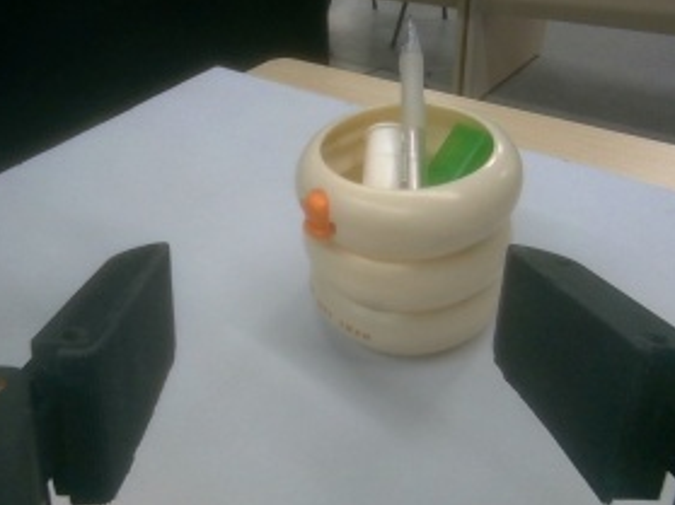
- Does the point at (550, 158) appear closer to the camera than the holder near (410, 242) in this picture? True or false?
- false
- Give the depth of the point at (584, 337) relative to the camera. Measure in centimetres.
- roughly 8.2 cm
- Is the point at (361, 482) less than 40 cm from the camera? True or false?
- true
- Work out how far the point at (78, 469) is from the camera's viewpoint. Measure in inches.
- roughly 2.7 in
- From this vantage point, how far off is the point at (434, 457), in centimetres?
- roughly 23.3 cm
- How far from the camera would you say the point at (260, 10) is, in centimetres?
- roughly 108.1 cm
